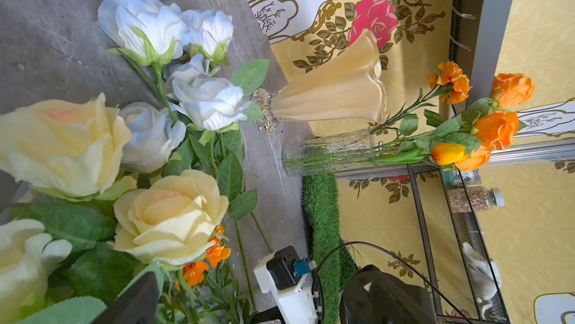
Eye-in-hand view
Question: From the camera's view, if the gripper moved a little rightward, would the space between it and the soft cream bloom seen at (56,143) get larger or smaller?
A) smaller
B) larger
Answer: B

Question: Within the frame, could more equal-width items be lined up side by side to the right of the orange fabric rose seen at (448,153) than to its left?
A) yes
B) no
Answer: B

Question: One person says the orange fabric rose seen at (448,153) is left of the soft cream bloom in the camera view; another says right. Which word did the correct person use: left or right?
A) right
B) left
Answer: A

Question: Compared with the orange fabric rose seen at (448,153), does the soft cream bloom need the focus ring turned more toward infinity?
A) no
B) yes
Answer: A

